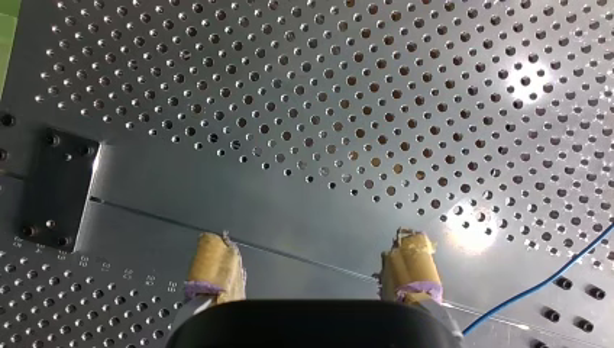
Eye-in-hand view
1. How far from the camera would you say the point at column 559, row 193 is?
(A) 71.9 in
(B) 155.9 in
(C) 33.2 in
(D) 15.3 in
D
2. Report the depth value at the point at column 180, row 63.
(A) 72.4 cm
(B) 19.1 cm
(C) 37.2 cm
C
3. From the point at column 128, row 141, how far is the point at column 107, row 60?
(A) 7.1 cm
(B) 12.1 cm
A
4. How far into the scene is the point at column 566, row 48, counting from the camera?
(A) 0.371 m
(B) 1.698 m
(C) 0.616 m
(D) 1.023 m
A
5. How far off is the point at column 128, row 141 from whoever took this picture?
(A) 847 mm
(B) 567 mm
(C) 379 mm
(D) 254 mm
C
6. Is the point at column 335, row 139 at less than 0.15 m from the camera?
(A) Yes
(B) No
B
